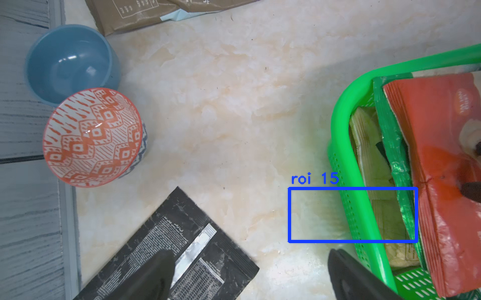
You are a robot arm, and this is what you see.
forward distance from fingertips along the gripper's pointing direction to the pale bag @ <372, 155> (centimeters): 11.8
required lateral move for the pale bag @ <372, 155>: right
